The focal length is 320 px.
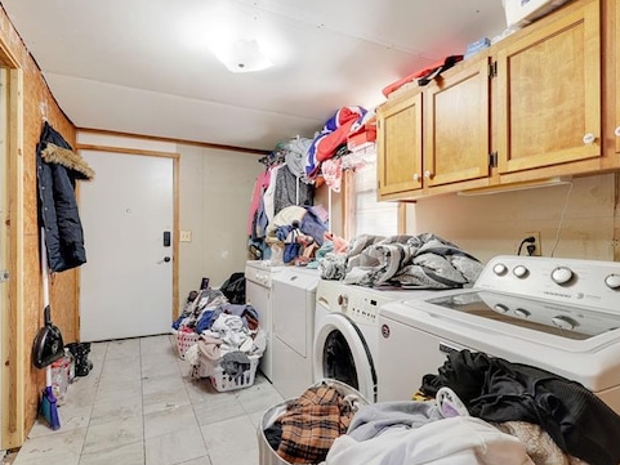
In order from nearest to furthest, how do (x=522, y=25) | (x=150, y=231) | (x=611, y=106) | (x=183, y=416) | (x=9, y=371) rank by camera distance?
(x=611, y=106)
(x=522, y=25)
(x=9, y=371)
(x=183, y=416)
(x=150, y=231)

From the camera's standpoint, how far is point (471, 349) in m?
0.86

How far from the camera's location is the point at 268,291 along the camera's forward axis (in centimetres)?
254

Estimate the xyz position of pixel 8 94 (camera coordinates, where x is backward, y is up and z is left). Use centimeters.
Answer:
(-169, 73, 159)

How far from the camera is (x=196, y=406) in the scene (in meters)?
2.14

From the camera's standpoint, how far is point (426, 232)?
222 centimetres

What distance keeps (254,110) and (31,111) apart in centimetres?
150

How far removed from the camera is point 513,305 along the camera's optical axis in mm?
1175

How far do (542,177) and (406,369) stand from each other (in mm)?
876

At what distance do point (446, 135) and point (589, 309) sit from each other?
94cm

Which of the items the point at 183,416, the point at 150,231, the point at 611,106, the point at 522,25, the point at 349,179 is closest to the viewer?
the point at 611,106

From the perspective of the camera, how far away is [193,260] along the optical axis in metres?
3.73

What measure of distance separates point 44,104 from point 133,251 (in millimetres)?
1639

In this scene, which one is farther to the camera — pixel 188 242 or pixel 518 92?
pixel 188 242

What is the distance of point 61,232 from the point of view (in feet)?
7.15

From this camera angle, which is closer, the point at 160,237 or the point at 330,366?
the point at 330,366

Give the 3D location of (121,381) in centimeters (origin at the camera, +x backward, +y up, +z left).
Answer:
(-246, -116, 146)

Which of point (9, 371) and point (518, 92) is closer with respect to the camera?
point (518, 92)

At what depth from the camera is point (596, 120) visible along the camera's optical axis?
1071 mm

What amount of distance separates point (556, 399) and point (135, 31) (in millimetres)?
2201

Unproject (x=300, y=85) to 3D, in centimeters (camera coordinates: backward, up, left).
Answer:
(-231, 104, 7)

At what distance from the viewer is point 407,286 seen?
154cm

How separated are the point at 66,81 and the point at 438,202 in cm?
269
